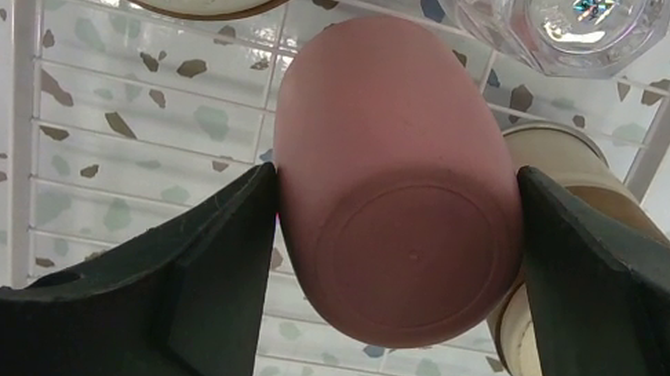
How wide is the coral-red cup near (401, 223), so I know how far to open the claw (cm)? Roughly is fine. Number only.
5

Order the beige cup near (559, 149) and the dish rack near (145, 108) by distance to the camera: which is closest?
beige cup

How far off is the coral-red cup near (401, 223) from the dish rack near (145, 108) (cm)? Roughly is fine. Number only.
19

